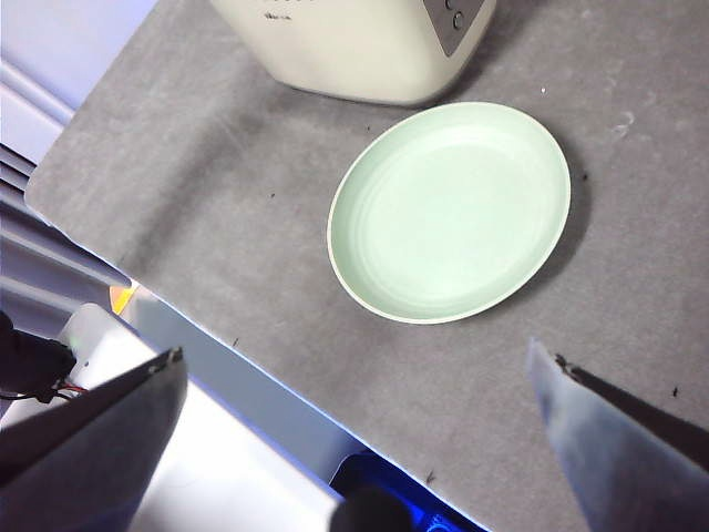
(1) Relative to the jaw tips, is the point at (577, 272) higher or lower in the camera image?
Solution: higher
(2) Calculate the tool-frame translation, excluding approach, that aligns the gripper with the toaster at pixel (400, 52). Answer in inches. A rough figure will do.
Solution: right 1 in; up 3 in
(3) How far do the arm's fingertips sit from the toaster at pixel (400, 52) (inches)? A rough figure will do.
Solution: around 13 in
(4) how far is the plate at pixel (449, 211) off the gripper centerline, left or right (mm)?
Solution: right 72 mm
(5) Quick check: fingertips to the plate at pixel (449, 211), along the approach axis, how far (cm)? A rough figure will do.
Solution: around 29 cm
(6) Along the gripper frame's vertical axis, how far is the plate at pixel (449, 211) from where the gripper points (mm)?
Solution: down 36 mm
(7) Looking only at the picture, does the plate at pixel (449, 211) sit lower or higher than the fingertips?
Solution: higher
